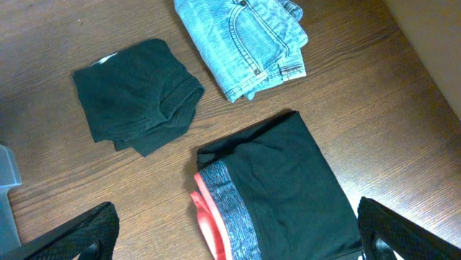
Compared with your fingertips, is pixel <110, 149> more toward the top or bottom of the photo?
top
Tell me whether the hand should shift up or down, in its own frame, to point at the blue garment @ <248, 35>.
up
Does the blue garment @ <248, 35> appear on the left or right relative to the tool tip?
right
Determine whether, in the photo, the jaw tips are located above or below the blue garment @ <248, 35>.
below
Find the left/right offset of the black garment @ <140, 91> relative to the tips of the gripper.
left: 12.9 cm
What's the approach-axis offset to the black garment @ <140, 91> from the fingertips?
25.7 cm
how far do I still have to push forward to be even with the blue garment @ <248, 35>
30.6 cm
